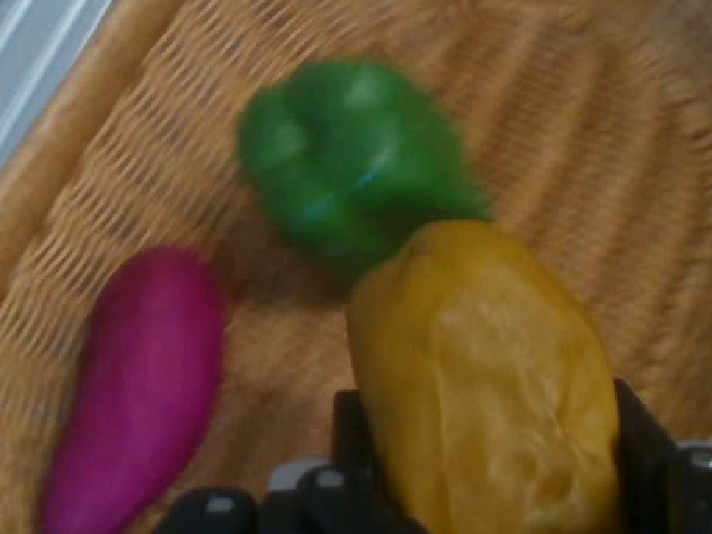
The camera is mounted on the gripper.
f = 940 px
- Calculate the distance from the point at <595, 192> to the purple eggplant near <139, 397>.
A. 34.5 cm B. 17.9 cm
- B
- Find the depth of the basket near <622, 78>.
A. 21.4 cm B. 36.9 cm
- B
- What's the depth to the point at <566, 497>?
A. 7.6 cm B. 15.0 cm
- B
- How long would a straight line from the basket near <622, 78> to the green pepper near <348, 163> be?
A. 18.9 cm B. 13.5 cm C. 26.4 cm
- B
- Find out if the yellow pepper near <489, 397> is farther than 8.5 cm from the camera
A. Yes B. No
- A
- Is the purple eggplant near <139, 397> out past 40 cm from the camera?
A. Yes B. No
- B
